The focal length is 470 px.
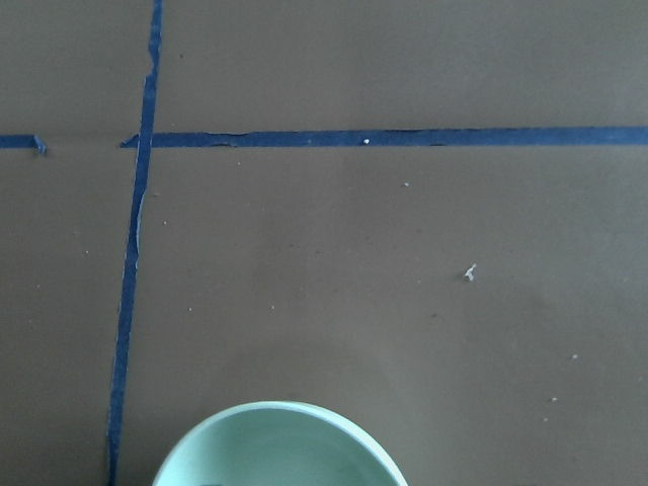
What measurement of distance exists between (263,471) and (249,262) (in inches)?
4.68

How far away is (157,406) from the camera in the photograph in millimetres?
293

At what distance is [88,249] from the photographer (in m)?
0.314

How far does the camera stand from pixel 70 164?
0.324m

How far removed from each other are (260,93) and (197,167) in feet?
0.204

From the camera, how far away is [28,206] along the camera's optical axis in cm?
32.9

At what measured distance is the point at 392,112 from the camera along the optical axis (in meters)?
0.276

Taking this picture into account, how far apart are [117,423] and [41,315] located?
0.301ft

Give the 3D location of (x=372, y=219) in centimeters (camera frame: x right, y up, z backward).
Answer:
(2.7, 1.3, -27.3)

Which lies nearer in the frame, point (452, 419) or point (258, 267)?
point (452, 419)

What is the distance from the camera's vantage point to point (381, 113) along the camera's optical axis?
0.911 feet

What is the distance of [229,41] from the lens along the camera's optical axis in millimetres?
306

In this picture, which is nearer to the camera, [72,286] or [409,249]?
[409,249]

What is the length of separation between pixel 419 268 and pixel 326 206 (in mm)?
66

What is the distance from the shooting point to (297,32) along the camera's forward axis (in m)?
0.296

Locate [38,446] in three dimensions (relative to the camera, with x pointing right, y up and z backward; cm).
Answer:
(-18.9, -13.5, -30.8)

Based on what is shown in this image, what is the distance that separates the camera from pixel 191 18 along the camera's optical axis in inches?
12.39

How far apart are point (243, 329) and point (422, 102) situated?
172mm

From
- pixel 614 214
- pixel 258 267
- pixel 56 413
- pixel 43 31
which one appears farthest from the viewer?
pixel 43 31

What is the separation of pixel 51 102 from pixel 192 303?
18.2 cm

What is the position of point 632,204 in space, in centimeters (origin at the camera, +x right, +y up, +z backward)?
(16.0, 2.0, -24.3)

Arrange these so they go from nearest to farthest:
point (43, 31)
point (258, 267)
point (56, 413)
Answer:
1. point (258, 267)
2. point (56, 413)
3. point (43, 31)
